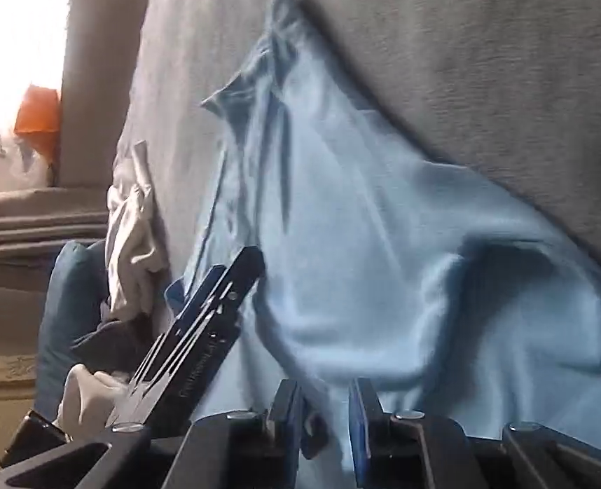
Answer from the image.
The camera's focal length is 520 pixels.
> Work out which of the spot at (x=415, y=69) and the spot at (x=40, y=89) is closer to the camera.
The spot at (x=415, y=69)
> For this image, is the spot at (x=223, y=309) less than 20in away from the camera? (Y/N)
Y
> Tell me the distance between the spot at (x=223, y=309) and the spot at (x=457, y=125). Round it.
Roughly 6in
> Given the spot at (x=220, y=1) and the spot at (x=505, y=450), return the one closer to the camera.
The spot at (x=505, y=450)
> Distance, the spot at (x=415, y=69) to the spot at (x=220, y=1)? Round it.
Roughly 11in
